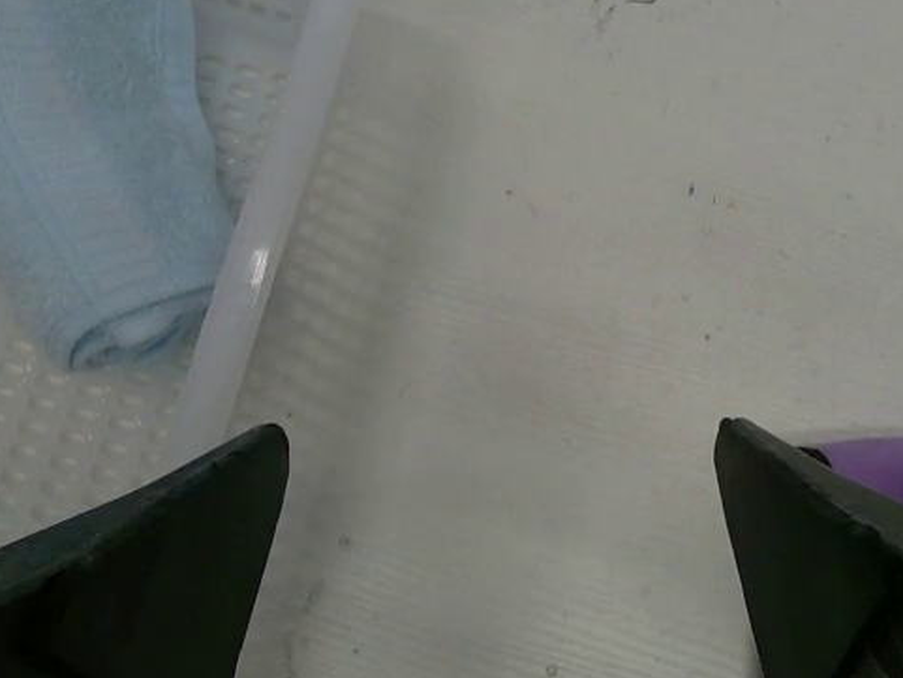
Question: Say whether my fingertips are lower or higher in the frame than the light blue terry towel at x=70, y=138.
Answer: lower

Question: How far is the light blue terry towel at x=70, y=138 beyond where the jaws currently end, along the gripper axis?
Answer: 10.9 cm

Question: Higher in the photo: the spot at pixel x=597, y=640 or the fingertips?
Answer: the fingertips

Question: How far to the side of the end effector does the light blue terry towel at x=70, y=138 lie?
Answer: 13.7 cm left

